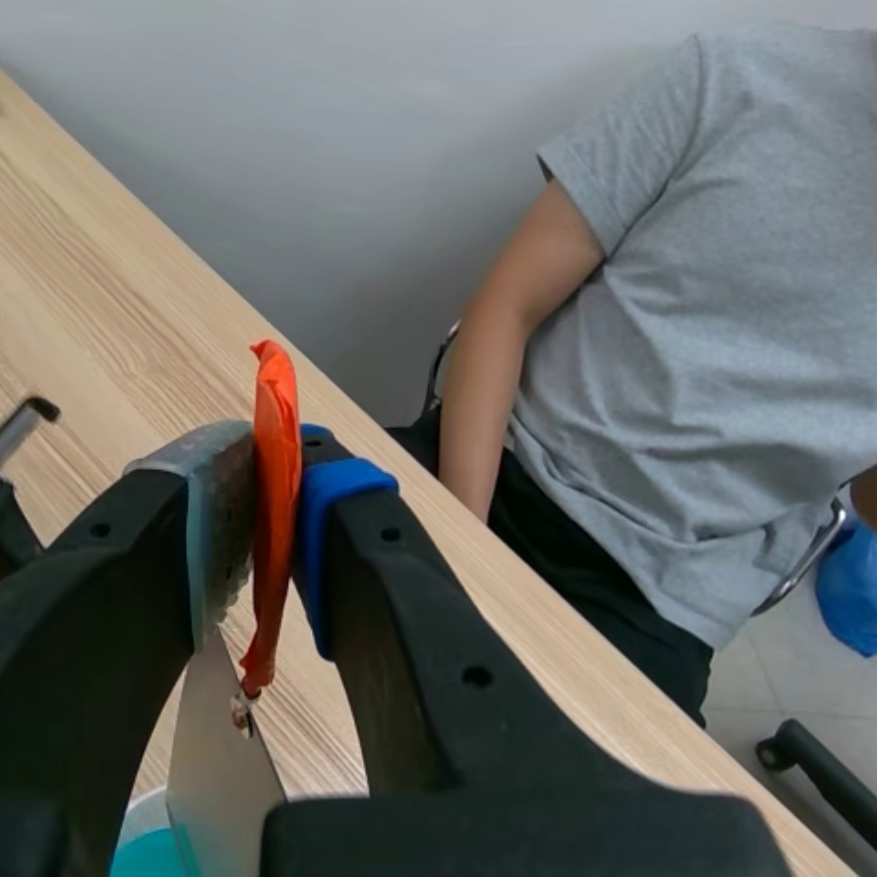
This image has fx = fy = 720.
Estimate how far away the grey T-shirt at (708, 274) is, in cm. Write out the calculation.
Actual size ~ 60.3 cm
Endpoints: (708, 37), (708, 642)
Apparent size = 642 - 37 = 605 px
Distance = focal length * actual size / apparent size = 720 * 60.3 / 605 = 71.8 cm
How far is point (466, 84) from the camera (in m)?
0.815
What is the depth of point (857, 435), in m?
0.682
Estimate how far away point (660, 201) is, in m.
0.697
